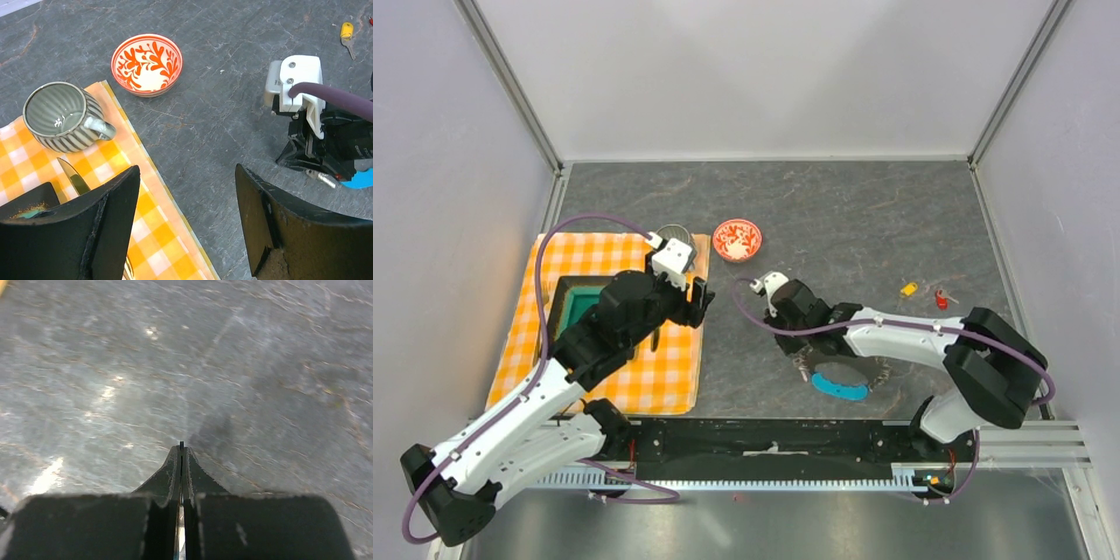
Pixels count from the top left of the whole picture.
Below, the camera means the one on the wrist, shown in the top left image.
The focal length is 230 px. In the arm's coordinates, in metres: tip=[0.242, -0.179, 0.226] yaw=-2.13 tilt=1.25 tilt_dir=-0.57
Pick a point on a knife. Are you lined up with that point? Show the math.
Knife: pixel (73, 175)
Going straight down, the gripper lands at: (188, 204)
Error right in the picture ≈ -0.181 m
Error up in the picture ≈ 0.044 m
Picture right, in the arm's axes = (cos(yaw), sin(yaw)) = (cos(-2.13), sin(-2.13)) = (-0.531, -0.848)
Picture up, in the arm's axes = (-sin(yaw), cos(yaw)) = (0.848, -0.531)
Move = error right * picture right + error up * picture up = -0.181 * (-0.531, -0.848) + 0.044 * (0.848, -0.531) = (0.133, 0.130) m
New position = tip + move = (0.242, -0.179) + (0.133, 0.130) = (0.375, -0.049) m
Length of the move = sqrt(0.133^2 + 0.130^2) = 0.186 m
Lined up (within 0.02 m)? 0.186 >= 0.02, so no
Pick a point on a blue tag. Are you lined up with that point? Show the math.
Blue tag: pixel (358, 179)
Going straight down, the gripper lands at: (188, 204)
Error right in the picture ≈ 0.269 m
Error up in the picture ≈ 0.034 m
Picture right, in the arm's axes = (cos(yaw), sin(yaw)) = (cos(-2.13), sin(-2.13)) = (-0.531, -0.848)
Picture up, in the arm's axes = (-sin(yaw), cos(yaw)) = (0.848, -0.531)
Move = error right * picture right + error up * picture up = 0.269 * (-0.531, -0.848) + 0.034 * (0.848, -0.531) = (-0.114, -0.246) m
New position = tip + move = (0.242, -0.179) + (-0.114, -0.246) = (0.128, -0.425) m
Length of the move = sqrt((-0.114)^2 + (-0.246)^2) = 0.271 m
Lined up (within 0.02 m)? 0.271 >= 0.02, so no
